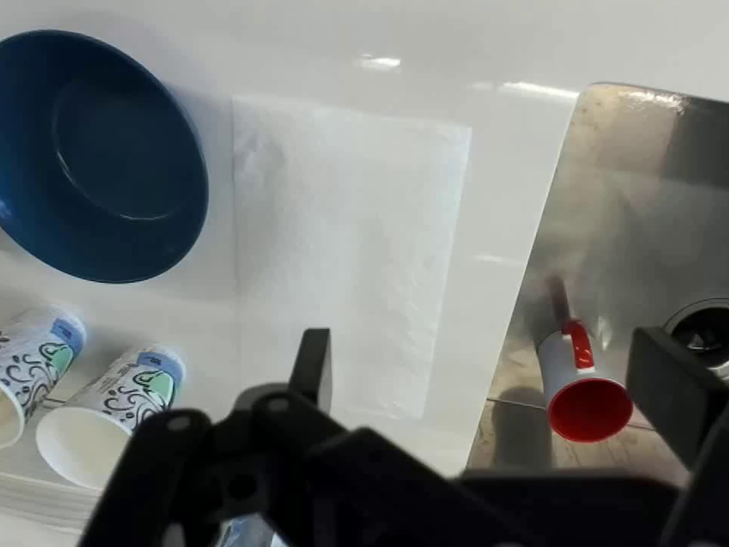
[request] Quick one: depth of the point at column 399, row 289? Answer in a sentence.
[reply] It's about 47.3 centimeters away.
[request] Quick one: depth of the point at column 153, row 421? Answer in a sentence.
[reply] It's about 10.9 centimeters away.
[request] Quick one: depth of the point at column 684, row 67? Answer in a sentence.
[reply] It's about 37.4 centimeters away.
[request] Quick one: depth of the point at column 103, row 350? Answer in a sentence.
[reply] It's about 54.2 centimeters away.
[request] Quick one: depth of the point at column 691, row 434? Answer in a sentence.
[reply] It's about 12.8 centimeters away.
